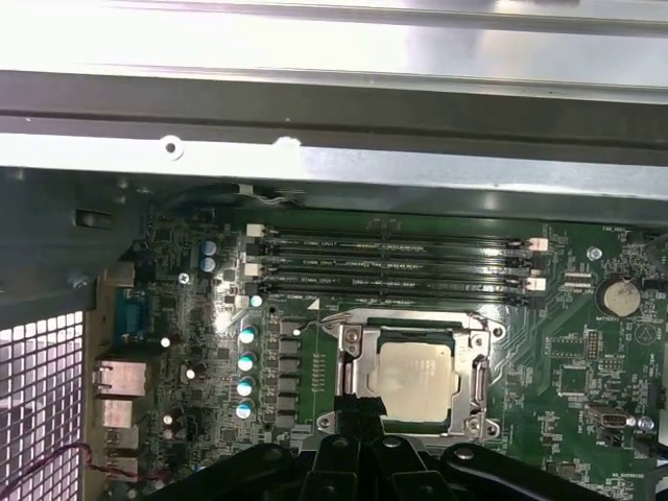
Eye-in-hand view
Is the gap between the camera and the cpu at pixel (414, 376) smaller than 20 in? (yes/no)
yes
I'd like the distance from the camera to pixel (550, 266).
9.3 in
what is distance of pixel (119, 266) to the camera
8.2 in
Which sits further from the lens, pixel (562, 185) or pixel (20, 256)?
pixel (20, 256)
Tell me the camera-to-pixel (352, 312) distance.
9.2 in
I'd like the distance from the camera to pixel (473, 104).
3.2 in
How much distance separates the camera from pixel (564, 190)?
3.3 in
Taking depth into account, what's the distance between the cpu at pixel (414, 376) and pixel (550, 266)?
3.9 in
